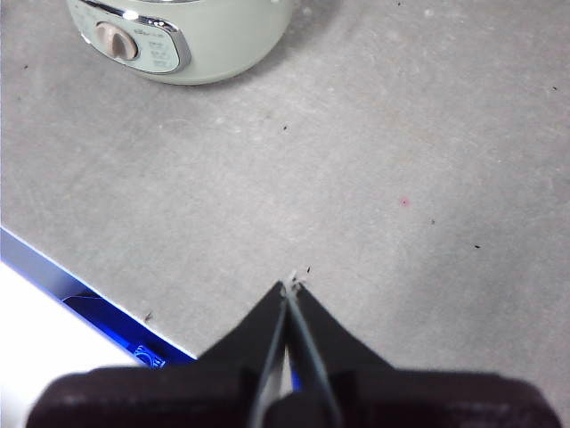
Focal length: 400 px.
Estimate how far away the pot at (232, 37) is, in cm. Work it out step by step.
True size ≈ 19.5 cm
Edge pixels: (87, 42), (277, 42)
Size in the image = 277 - 87 = 190 px
Depth = focal length × true size / size in the image = 400 × 19.5 / 190 = 41.1 cm
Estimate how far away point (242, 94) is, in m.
0.468
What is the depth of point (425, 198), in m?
0.446
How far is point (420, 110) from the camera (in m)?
0.480
